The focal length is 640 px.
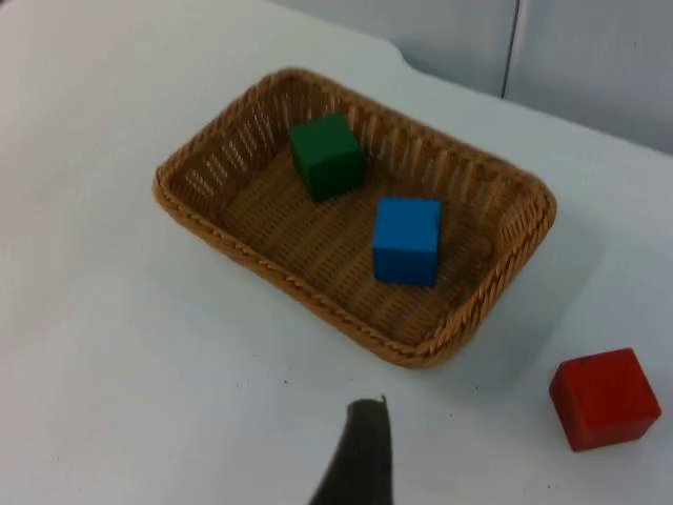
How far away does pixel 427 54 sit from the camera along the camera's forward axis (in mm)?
698

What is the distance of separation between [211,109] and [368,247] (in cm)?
25.2

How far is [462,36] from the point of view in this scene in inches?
25.78

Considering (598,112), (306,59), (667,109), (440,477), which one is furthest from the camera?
(306,59)

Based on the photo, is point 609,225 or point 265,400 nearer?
point 265,400

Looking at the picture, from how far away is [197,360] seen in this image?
1.696 ft

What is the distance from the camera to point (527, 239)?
1.568ft

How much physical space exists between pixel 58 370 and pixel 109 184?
0.647 feet

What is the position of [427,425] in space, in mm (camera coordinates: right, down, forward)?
(68, 114, 471)

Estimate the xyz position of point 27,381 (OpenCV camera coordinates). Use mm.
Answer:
(-247, 89, 520)

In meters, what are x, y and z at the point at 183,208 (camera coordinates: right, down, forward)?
(-0.122, -0.050, 0.516)

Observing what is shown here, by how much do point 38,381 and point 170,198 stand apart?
0.181 metres

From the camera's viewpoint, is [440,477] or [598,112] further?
[598,112]

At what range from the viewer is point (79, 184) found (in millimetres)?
634

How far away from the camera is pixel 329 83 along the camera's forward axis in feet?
1.918

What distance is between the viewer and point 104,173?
0.640 metres

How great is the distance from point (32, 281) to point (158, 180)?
15.4cm

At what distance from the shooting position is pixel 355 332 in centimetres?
44.7

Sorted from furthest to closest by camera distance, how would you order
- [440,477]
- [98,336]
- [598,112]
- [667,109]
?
1. [598,112]
2. [667,109]
3. [98,336]
4. [440,477]

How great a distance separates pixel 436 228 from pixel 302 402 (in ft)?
0.552

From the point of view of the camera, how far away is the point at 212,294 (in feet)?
1.808

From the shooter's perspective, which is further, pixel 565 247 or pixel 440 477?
pixel 565 247

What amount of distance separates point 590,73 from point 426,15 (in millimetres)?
173
